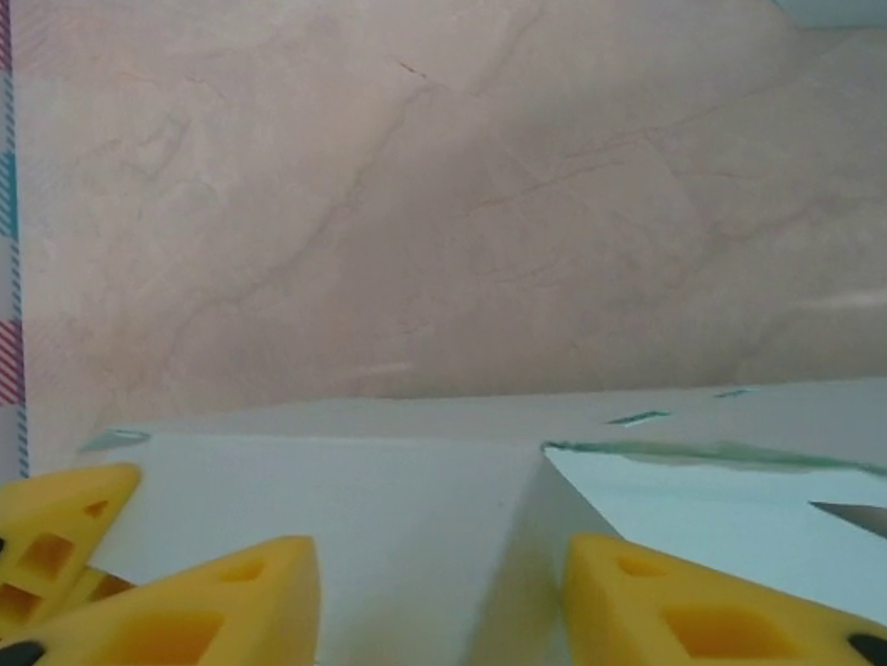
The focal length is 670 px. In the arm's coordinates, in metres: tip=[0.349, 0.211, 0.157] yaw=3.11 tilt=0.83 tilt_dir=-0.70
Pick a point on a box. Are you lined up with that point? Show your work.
Box: pixel (453, 553)
Spot straight below the gripper: (462, 558)
Offset right in the image ≈ -0.003 m
Offset up in the image ≈ 0.000 m
Image right, in the arm's axes = (cos(yaw), sin(yaw)) = (cos(3.11), sin(3.11)) = (-1.000, 0.032)
Image up, in the arm's axes = (-sin(yaw), cos(yaw)) = (-0.032, -1.000)
Move = offset right × image right + offset up × image up = -0.003 × (-1.000, 0.032) + 0.000 × (-0.032, -1.000) = (0.003, 0.000) m
New position = tip + move = (0.349, 0.211) + (0.003, 0.000) = (0.352, 0.211) m
Distance to move = √(0.003² + 0.000²) = 0.003 m
Lined up (within 0.02 m)? 0.003 < 0.02, so yes
